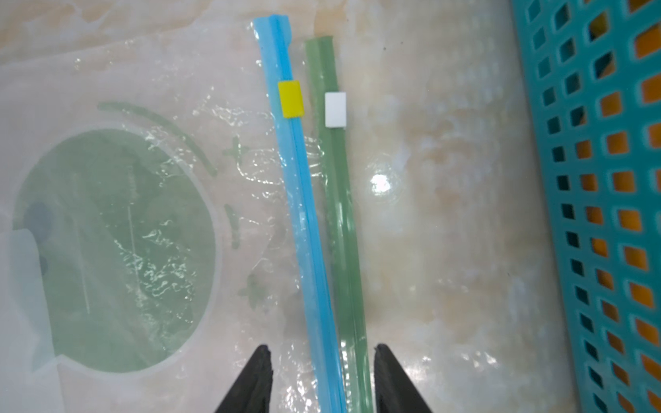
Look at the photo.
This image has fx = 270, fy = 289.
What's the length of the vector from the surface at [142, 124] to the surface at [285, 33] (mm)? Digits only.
75

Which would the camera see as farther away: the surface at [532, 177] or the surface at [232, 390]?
surface at [532, 177]

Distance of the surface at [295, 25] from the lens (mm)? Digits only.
120

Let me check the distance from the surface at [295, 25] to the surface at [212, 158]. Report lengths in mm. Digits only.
67

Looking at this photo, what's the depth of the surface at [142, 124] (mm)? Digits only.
120

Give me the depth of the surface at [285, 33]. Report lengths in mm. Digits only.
120

